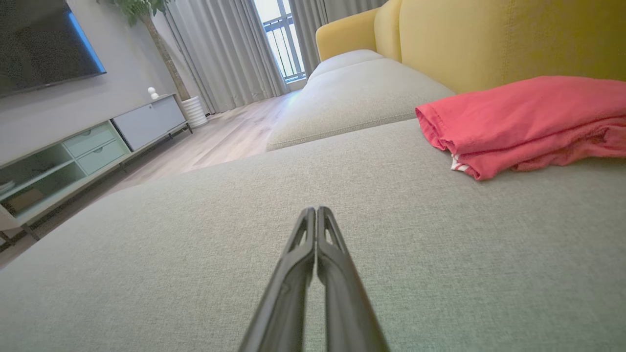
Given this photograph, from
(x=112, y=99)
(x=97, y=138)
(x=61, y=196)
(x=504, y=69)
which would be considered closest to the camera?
(x=504, y=69)

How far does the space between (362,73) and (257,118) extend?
1.86 m

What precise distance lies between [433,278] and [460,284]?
1.7cm

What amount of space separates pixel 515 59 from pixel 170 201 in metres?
0.70

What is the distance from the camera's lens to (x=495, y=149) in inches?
9.30

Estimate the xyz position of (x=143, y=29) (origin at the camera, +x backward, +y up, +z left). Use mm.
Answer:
(-2854, 2046, 2096)

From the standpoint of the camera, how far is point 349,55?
6.629ft

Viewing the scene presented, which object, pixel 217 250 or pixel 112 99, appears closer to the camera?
pixel 217 250

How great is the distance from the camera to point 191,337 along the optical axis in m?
0.19

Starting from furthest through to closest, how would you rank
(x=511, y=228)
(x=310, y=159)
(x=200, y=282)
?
1. (x=310, y=159)
2. (x=200, y=282)
3. (x=511, y=228)

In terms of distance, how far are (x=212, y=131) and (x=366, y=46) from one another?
188.6 cm

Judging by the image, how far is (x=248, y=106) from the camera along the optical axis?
3.55 meters

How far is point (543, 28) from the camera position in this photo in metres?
0.42

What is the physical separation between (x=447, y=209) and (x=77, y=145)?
2456mm

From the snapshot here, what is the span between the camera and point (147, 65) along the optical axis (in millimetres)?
2850

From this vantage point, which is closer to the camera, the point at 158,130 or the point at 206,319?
the point at 206,319

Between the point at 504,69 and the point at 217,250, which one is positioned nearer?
the point at 217,250

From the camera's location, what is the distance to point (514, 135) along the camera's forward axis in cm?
23.0

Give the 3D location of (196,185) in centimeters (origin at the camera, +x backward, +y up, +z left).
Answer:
(-41.5, 1.8, 20.3)

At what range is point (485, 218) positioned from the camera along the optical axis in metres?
0.20

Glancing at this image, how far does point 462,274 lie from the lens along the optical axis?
0.17m

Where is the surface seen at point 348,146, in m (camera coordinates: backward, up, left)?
(-0.380, 0.077, -0.055)

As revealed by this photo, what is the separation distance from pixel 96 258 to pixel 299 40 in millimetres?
3693
